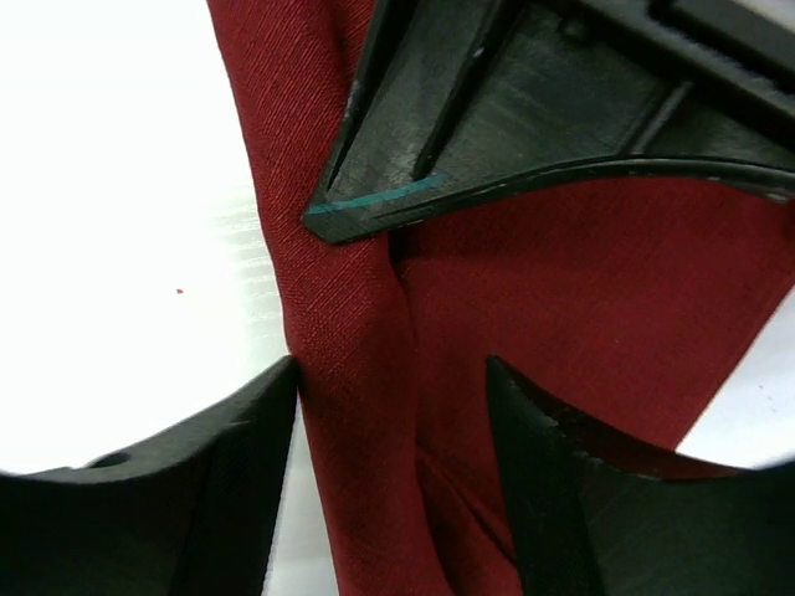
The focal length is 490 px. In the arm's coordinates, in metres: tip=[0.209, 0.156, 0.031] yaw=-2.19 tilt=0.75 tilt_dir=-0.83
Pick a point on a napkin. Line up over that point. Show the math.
Napkin: pixel (348, 373)
Going straight down, the gripper lands at: (389, 366)
Offset right in the image ≈ -0.013 m
Offset up in the image ≈ 0.001 m
Image right, in the arm's axes = (cos(yaw), sin(yaw)) = (cos(-2.19), sin(-2.19)) = (-0.580, -0.814)
Image up, in the arm's axes = (-sin(yaw), cos(yaw)) = (0.814, -0.580)
Move = offset right × image right + offset up × image up = -0.013 × (-0.580, -0.814) + 0.001 × (0.814, -0.580) = (0.008, 0.010) m
New position = tip + move = (0.209, 0.156) + (0.008, 0.010) = (0.217, 0.166) m
Length of the move = √(0.008² + 0.010²) = 0.013 m
Lined up before moving (within 0.02 m)? 0.013 < 0.02, so yes
